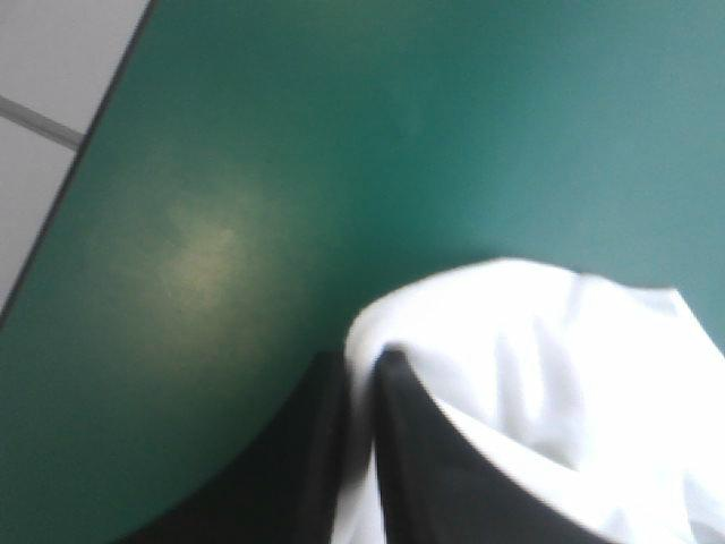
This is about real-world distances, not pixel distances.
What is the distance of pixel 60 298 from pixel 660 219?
15.5 centimetres

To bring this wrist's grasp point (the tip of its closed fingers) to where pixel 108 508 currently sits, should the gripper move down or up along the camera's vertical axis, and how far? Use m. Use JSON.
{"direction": "down", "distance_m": 0.035}

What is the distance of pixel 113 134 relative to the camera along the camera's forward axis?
142mm

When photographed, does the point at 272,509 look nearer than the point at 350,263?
Yes

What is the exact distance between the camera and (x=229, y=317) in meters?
0.14

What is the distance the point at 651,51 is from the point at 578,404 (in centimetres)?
9.2

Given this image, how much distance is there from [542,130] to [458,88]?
0.080ft

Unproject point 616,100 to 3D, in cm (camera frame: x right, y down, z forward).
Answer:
(6.7, -3.7, 14.6)

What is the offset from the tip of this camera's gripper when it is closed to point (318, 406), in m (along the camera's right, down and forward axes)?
(-0.008, -0.005, -0.029)

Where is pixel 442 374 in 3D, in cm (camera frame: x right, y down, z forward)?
(2.0, 3.0, 13.0)

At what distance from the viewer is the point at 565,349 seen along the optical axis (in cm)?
13.5

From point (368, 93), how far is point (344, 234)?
36 mm

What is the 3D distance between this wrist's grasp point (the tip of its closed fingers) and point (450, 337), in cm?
2.5

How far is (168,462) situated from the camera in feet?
0.47

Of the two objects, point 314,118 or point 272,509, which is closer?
point 272,509

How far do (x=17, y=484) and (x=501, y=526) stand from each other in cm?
13.3

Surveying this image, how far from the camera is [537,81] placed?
0.478ft

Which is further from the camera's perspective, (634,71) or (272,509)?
(634,71)

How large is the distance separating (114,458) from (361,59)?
11.9cm

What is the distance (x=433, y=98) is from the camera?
14.4 cm

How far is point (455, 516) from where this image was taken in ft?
0.21

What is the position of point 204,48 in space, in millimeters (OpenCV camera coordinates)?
(-39, -49, 142)

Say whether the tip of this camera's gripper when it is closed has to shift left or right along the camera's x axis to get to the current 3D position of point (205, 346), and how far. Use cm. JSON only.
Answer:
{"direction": "left", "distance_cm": 4.0}

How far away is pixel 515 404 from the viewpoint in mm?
133

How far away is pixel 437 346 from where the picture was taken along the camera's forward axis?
0.13 meters
